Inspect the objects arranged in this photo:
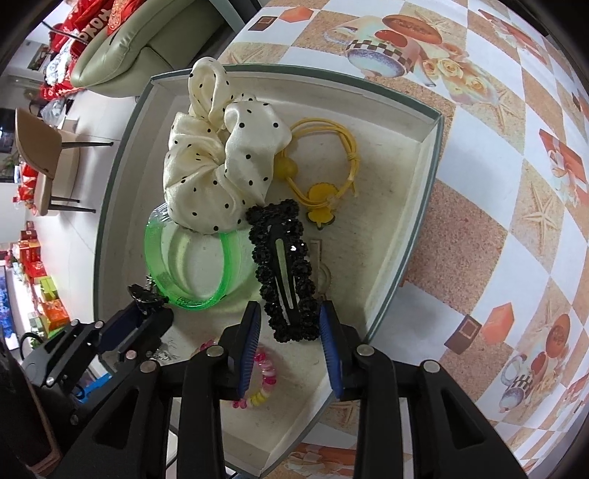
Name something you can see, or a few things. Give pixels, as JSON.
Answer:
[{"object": "table", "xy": [515, 221]}]

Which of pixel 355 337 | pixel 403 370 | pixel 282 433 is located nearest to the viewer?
pixel 403 370

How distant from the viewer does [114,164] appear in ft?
0.434

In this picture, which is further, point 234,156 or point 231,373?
point 234,156

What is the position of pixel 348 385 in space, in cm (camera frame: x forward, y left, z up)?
(6.4, -1.9, -4.4)

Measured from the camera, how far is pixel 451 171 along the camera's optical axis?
0.105 meters

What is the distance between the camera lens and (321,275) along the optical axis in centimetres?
12.7

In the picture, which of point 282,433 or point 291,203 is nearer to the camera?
point 291,203

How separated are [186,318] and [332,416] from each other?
0.438 ft

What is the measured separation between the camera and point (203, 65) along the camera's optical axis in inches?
3.25

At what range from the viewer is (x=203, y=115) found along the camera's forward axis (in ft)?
0.335

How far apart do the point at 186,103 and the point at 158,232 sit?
0.111 meters

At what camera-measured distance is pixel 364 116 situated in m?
0.110

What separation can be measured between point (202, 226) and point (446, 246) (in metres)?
0.136

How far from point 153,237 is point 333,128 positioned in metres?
0.139

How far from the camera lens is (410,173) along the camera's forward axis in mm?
110

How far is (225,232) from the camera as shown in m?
0.112

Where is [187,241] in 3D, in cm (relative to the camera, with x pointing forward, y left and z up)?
(14.9, 7.1, 0.8)
